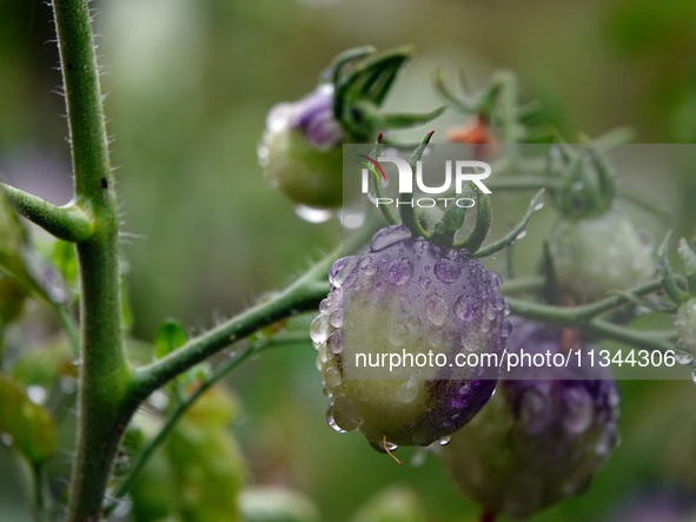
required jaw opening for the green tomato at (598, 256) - 21mm
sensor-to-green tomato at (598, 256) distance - 253mm
